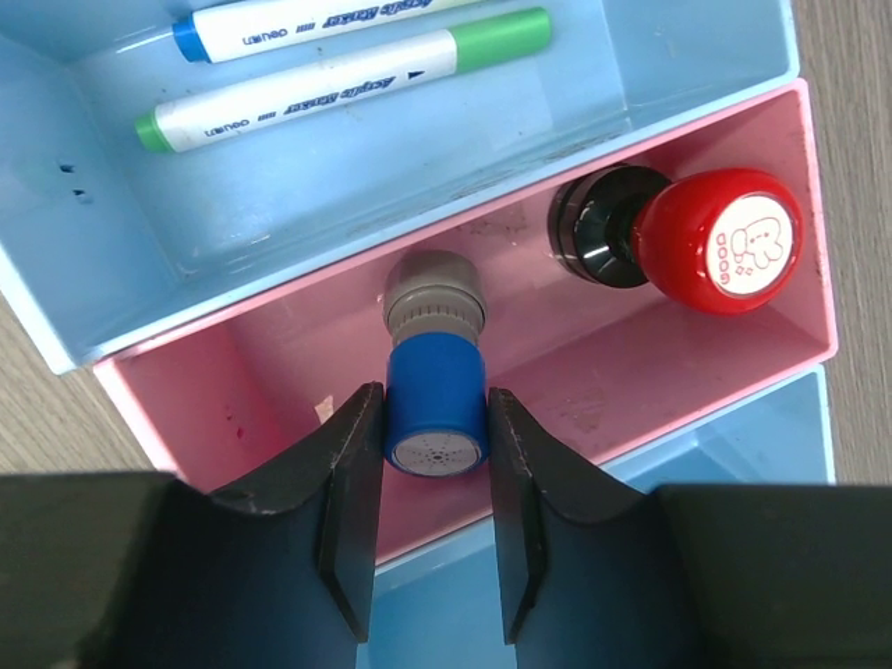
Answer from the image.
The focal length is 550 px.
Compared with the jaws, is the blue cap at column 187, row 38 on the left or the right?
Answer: left
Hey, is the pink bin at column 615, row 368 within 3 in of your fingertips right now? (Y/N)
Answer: Y
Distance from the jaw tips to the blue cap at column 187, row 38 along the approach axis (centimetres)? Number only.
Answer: 7.1
